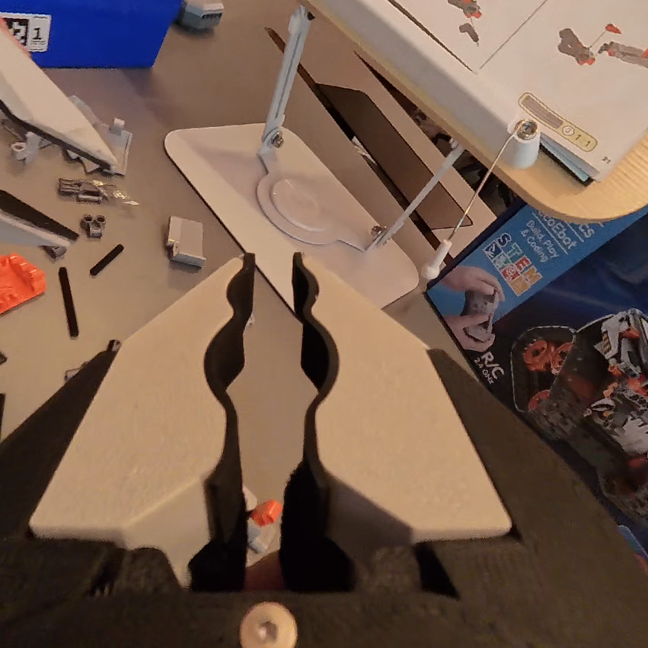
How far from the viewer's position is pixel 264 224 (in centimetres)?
38.9

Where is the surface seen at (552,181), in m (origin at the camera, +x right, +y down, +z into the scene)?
(0.128, -0.082, 0.284)

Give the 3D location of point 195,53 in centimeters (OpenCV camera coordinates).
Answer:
(-14.2, -29.7, 49.7)

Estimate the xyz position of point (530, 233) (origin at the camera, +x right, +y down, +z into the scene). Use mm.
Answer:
(154, -70, 378)

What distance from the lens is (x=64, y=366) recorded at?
0.241m

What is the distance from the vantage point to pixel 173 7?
0.392m

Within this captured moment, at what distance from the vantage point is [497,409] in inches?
3.38

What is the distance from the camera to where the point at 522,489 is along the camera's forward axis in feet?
0.239

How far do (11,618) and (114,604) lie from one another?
0.013 metres

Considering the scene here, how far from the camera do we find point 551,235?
36.8 centimetres

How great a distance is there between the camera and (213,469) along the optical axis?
70 millimetres

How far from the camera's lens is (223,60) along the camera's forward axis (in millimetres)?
521

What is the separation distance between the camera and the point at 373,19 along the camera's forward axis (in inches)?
10.62
